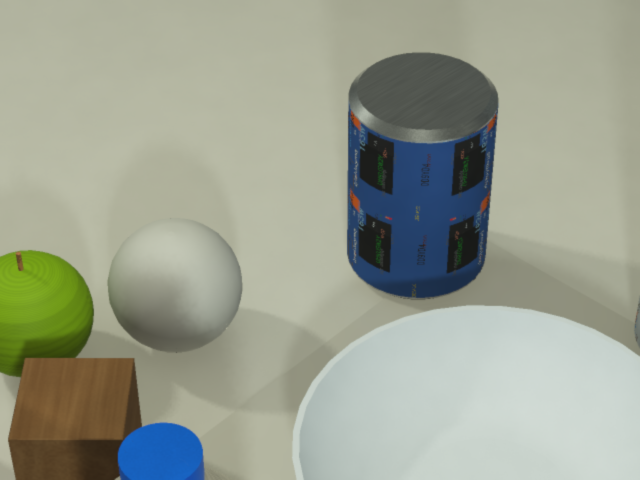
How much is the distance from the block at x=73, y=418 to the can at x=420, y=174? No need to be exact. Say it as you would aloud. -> Two hundred four millimetres.
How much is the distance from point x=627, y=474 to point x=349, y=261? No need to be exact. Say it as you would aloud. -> One hundred ninety-eight millimetres.
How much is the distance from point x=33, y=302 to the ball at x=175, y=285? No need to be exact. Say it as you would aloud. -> Sixty-seven millimetres.
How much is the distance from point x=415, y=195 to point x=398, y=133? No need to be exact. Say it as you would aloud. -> Thirty-six millimetres.
